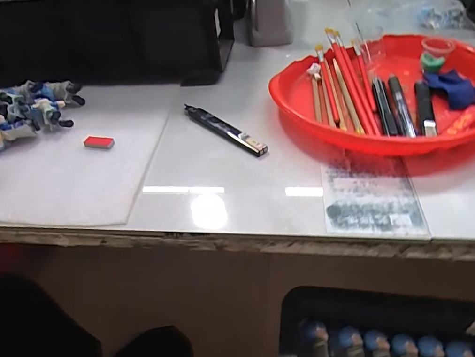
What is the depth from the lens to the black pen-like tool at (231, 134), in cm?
40.6
